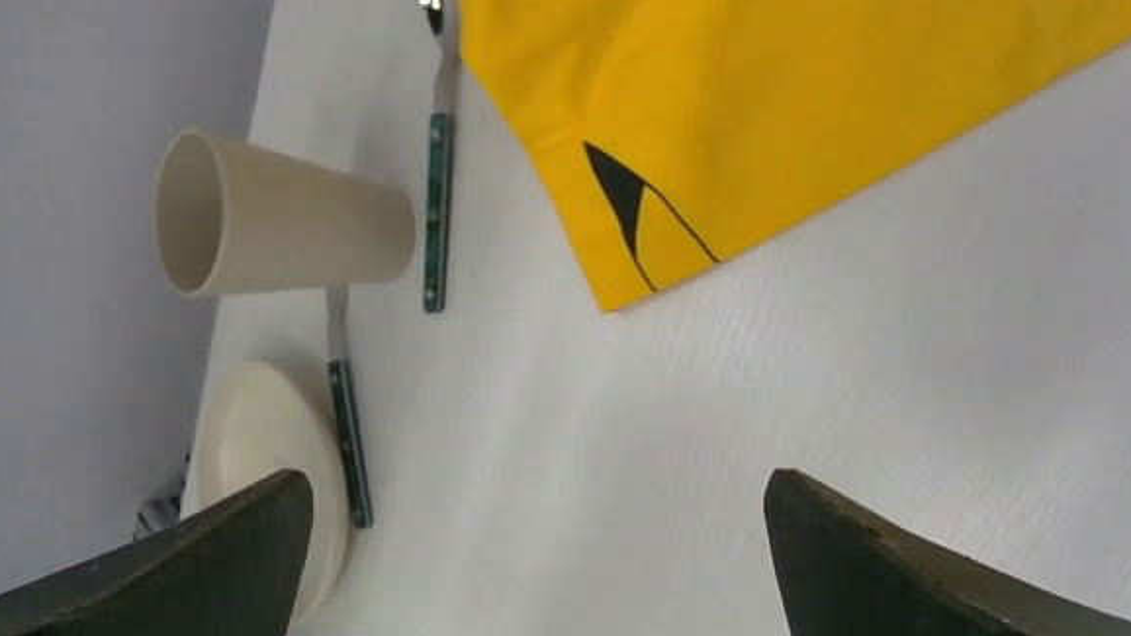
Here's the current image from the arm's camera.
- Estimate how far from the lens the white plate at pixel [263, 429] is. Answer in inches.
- The white plate at pixel [263, 429] appears at a camera distance of 23.3 inches.
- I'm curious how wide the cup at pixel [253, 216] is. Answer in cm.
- The true width of the cup at pixel [253, 216] is 7.1 centimetres.
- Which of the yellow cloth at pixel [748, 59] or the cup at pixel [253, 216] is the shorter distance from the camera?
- Of the cup at pixel [253, 216] and the yellow cloth at pixel [748, 59], the one nearer the lens is the yellow cloth.
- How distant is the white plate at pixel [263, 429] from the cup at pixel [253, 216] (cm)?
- The cup at pixel [253, 216] and the white plate at pixel [263, 429] sit about 25.6 centimetres from each other.
